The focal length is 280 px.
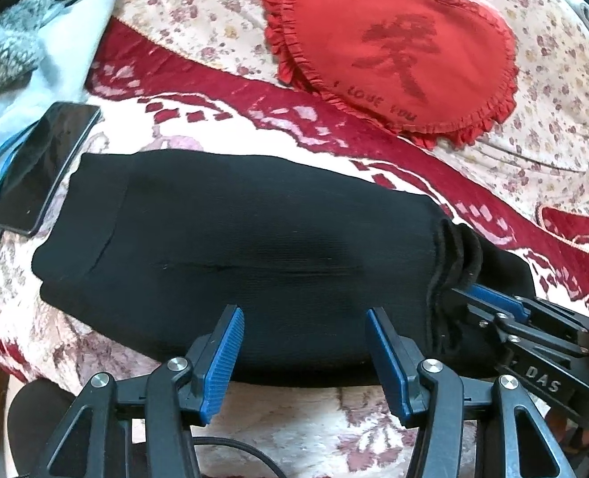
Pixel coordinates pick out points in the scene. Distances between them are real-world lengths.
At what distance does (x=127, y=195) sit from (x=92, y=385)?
12.9 centimetres

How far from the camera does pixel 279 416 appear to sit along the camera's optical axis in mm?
149

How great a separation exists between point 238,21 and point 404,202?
0.43m

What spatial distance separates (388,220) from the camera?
201mm

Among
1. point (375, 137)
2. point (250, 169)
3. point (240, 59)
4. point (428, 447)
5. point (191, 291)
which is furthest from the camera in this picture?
point (240, 59)

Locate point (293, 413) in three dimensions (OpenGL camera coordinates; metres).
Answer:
(-0.002, -0.112, -0.151)

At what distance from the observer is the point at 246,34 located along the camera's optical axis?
38.1 centimetres

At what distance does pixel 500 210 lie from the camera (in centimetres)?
32.1

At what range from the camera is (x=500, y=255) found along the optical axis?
197mm

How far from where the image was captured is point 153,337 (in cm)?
12.7

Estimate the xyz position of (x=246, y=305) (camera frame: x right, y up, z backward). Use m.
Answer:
(-0.027, -0.037, -0.147)

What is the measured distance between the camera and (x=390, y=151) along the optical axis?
30.1 centimetres

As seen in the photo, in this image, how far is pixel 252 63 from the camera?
41.2 centimetres

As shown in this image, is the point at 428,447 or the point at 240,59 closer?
the point at 428,447

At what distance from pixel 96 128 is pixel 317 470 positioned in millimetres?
366

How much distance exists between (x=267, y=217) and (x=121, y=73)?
0.32 m

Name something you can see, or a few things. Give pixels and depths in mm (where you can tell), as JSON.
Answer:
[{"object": "dark phone", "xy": [46, 166]}, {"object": "pale blue garment", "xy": [61, 46]}, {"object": "flowered bedspread", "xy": [200, 14]}, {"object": "black pants", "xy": [236, 264], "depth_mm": 154}, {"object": "red frilled cushion", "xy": [396, 46], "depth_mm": 286}]

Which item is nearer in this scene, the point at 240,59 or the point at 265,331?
the point at 265,331
